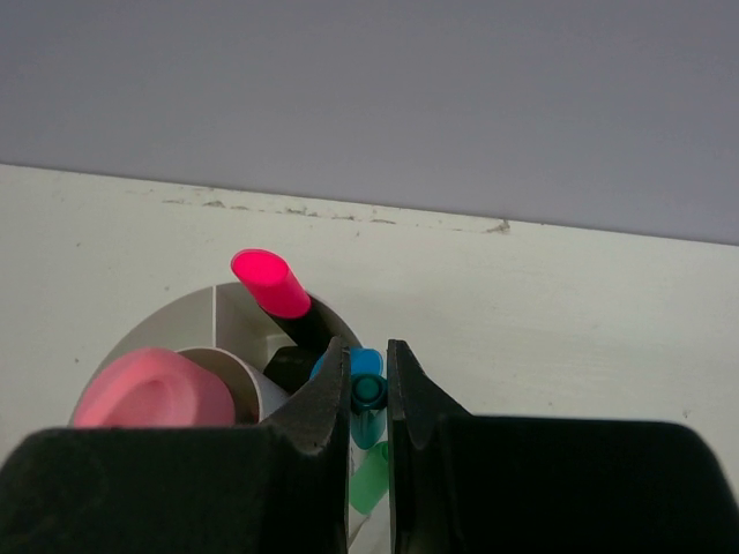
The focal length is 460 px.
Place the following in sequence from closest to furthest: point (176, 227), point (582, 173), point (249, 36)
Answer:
point (249, 36) → point (582, 173) → point (176, 227)

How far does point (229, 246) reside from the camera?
0.354 meters

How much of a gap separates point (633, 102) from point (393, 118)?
0.415 feet

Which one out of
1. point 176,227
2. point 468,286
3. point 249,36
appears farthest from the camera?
point 176,227

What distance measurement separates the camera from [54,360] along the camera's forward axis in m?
0.330

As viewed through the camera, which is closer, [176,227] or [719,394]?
[719,394]

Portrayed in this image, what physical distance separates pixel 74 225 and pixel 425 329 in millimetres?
319

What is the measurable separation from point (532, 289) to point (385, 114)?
145mm

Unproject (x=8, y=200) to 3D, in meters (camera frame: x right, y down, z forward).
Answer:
(-0.343, -0.075, 0.420)

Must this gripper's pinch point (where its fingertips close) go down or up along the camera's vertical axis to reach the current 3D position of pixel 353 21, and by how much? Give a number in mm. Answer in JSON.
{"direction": "up", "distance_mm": 151}

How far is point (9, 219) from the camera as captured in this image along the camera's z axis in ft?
1.339

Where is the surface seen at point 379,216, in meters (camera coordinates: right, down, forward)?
(0.003, -0.048, 0.343)

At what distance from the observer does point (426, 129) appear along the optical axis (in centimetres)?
27.1

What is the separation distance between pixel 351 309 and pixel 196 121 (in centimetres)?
17.1

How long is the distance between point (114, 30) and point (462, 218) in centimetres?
24.9

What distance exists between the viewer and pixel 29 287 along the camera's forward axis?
1.204ft

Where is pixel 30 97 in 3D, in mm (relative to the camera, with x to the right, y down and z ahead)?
(-262, -139, 341)

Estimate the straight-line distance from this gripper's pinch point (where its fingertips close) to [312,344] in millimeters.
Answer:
86

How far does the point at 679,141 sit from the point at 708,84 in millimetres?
34

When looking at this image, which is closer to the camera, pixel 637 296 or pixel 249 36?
pixel 249 36

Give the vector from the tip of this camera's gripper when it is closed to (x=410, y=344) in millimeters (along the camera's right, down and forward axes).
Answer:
(25, 18, 145)

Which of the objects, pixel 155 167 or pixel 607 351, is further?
pixel 155 167

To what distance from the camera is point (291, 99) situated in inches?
10.93

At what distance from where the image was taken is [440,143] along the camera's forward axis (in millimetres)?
277

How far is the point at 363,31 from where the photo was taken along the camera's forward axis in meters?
0.225

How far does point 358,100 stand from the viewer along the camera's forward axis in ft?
0.870

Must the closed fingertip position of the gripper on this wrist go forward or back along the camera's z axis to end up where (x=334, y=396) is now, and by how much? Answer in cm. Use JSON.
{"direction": "back", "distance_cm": 5.2}
